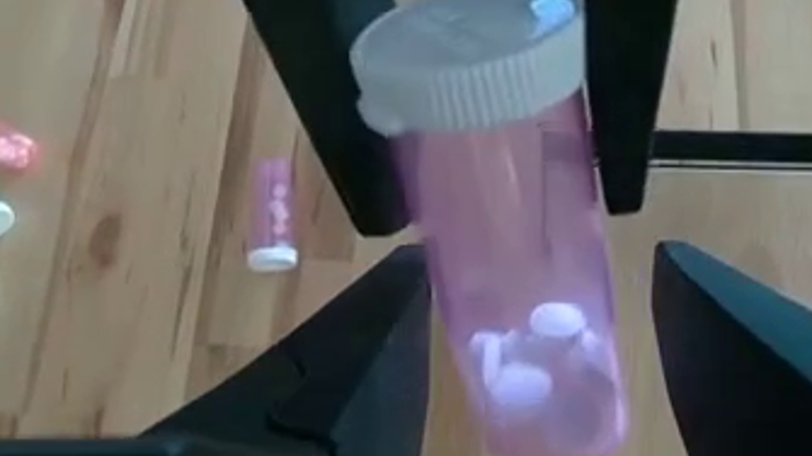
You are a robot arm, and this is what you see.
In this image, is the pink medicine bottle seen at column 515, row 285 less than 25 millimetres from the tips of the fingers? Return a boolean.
True
